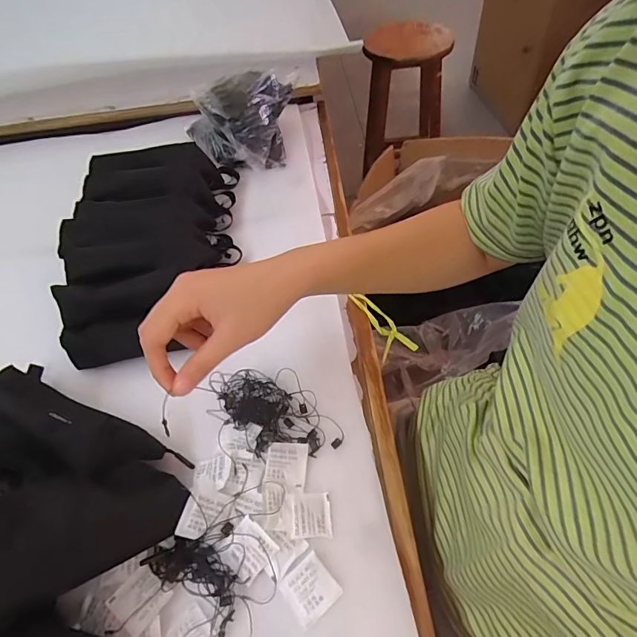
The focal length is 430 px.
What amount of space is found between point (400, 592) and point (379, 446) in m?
0.12

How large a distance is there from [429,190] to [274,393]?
0.75 metres

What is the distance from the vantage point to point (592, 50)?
0.23 metres

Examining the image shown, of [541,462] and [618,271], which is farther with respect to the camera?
[541,462]

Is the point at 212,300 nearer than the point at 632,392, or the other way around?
the point at 632,392

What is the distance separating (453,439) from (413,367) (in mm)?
258

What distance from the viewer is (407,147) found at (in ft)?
3.33

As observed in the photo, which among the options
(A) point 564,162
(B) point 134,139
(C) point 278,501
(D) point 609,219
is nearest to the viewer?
(D) point 609,219

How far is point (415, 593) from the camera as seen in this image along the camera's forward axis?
352 mm

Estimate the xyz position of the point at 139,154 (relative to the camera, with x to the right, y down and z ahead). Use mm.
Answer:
(-257, -235, 616)

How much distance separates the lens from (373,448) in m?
0.42

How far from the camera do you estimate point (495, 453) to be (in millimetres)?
343

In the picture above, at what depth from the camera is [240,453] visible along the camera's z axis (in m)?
0.43

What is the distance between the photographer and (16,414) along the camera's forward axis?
0.39m

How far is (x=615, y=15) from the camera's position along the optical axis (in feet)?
0.71

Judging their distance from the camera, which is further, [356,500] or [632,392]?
[356,500]

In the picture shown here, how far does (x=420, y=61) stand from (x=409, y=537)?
4.790 feet

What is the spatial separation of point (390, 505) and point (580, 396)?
20.2 cm

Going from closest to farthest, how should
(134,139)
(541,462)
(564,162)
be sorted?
(564,162) → (541,462) → (134,139)

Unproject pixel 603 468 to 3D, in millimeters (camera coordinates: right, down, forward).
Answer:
(164, 86, 247)

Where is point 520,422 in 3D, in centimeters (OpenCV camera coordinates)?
(15.3, 7.8, 32.5)

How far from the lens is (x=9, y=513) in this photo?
323mm

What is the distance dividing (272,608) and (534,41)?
2209 millimetres
